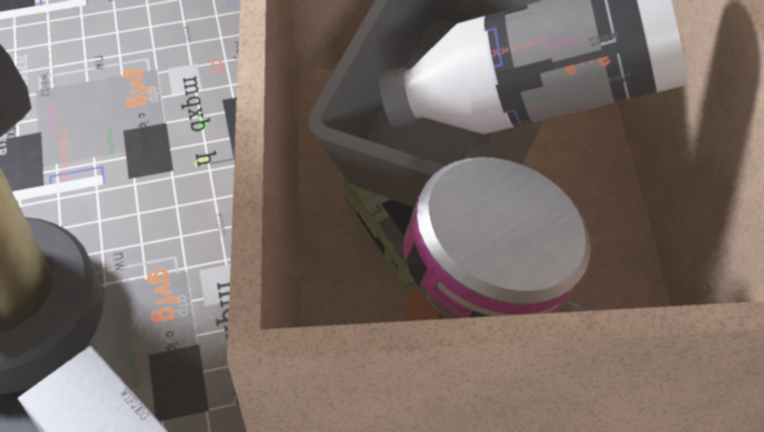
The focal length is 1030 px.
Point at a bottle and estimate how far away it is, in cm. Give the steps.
Location: (540, 64)
Opposite edges: (382, 99), (677, 27)
Apparent span = sqrt((677 - 382)^2 + (99 - 27)^2) = 304 px
Real span: about 15.0 cm
Depth = focal length * real span / apparent span = 1030 * 15.0 / 304 = 50.8 cm
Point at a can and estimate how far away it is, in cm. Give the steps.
Location: (495, 241)
Opposite edges: (404, 241), (587, 231)
Apparent span = sqrt((587 - 404)^2 + (241 - 231)^2) = 183 px
Real span: about 8.7 cm
Depth = focal length * real span / apparent span = 1030 * 8.7 / 183 = 49.0 cm
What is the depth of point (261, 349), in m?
0.389
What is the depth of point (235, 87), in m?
0.776
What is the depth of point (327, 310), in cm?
65.3
